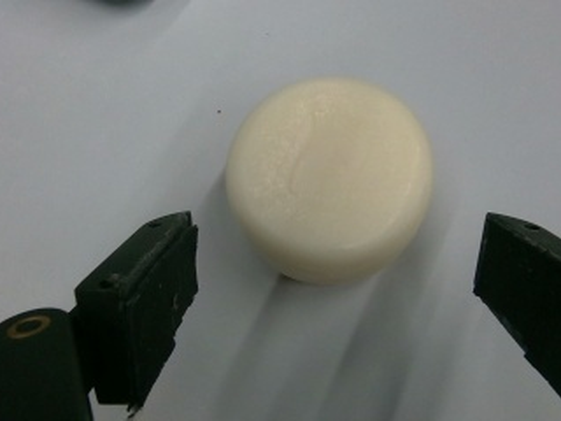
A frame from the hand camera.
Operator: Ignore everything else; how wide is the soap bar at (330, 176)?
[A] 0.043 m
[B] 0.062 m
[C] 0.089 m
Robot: B
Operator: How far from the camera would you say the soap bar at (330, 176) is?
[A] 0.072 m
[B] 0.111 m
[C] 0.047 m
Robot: B
